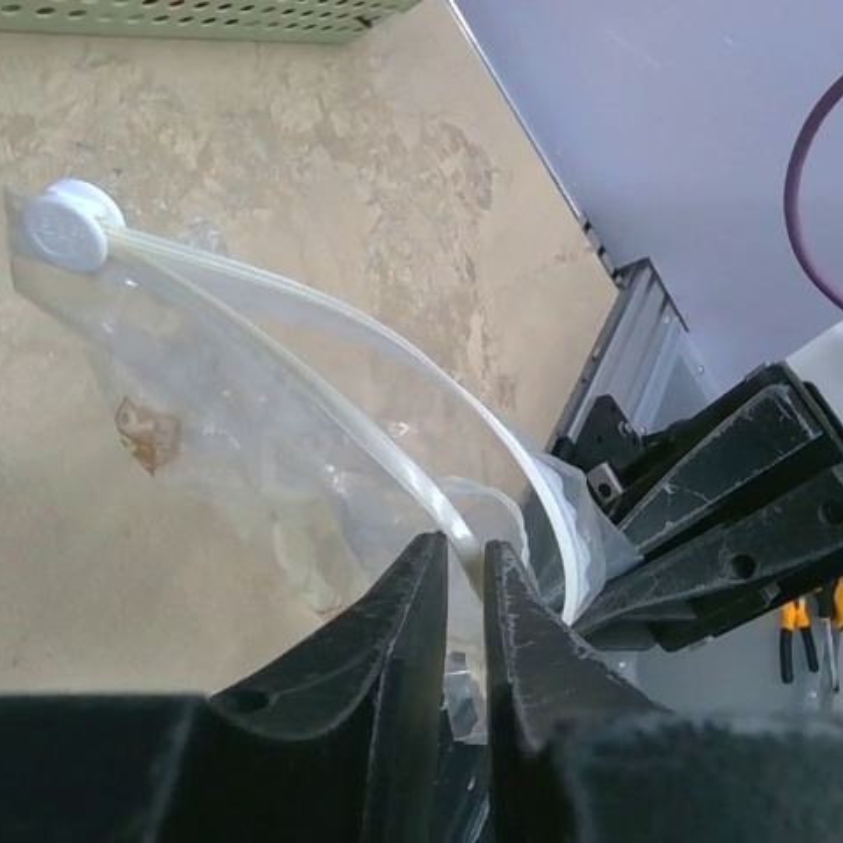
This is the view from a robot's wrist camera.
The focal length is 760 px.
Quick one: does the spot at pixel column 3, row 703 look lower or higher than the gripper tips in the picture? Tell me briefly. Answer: The spot at pixel column 3, row 703 is lower in the picture.
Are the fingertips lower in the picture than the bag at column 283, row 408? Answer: Yes.
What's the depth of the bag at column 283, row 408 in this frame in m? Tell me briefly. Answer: It's roughly 0.164 metres from the lens.
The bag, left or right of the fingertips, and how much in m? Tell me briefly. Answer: Should be 0.040 metres to the left.
